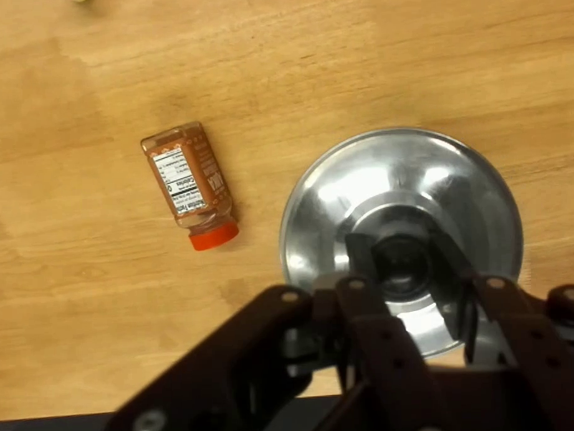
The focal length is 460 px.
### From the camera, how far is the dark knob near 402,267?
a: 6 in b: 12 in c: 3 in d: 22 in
a

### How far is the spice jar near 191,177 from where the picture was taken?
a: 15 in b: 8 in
a

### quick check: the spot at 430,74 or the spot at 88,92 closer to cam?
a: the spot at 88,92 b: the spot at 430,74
b

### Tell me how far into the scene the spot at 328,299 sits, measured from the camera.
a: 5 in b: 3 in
a

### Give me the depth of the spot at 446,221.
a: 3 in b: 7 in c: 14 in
b

